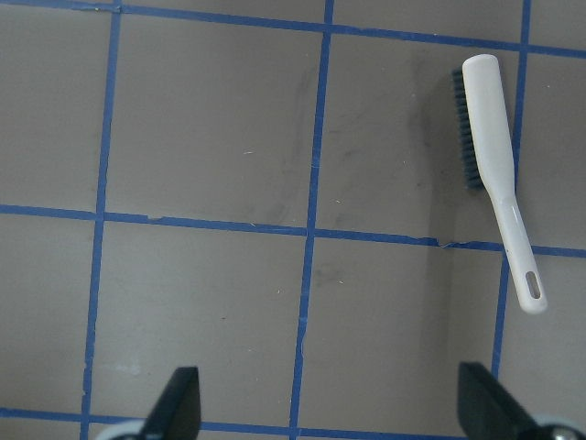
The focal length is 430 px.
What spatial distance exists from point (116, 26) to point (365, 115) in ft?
0.991

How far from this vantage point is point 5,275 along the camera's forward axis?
1.594 feet

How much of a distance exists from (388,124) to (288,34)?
0.155 metres

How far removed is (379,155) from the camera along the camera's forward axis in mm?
498

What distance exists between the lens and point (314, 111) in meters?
0.494

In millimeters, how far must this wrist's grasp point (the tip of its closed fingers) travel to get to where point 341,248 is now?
343

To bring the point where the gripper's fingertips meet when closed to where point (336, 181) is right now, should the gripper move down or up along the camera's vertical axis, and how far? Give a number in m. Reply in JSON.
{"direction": "up", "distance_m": 0.105}

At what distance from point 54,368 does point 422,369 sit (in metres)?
0.431

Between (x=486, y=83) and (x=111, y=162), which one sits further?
(x=111, y=162)

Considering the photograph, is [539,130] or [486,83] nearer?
[486,83]

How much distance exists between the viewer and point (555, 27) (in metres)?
0.502

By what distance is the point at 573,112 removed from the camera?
50.5 cm

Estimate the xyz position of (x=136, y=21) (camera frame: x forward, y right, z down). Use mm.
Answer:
(483, -179, -228)

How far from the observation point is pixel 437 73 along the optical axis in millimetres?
498

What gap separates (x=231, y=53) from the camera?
0.488 meters

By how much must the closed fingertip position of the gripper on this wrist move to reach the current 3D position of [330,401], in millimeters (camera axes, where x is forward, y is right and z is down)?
(344, 30, 155)

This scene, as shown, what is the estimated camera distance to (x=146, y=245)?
0.491m

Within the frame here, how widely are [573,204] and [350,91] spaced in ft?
0.987

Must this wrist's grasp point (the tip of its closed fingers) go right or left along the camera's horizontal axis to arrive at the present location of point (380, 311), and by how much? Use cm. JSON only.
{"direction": "right", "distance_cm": 9.0}

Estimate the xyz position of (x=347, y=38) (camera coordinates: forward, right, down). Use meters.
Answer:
(0.493, 0.062, -0.211)

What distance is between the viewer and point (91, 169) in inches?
19.13

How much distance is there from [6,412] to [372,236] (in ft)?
1.550

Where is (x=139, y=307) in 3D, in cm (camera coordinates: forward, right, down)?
(49.3, -17.9, 10.0)

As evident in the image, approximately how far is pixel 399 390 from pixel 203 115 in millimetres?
398
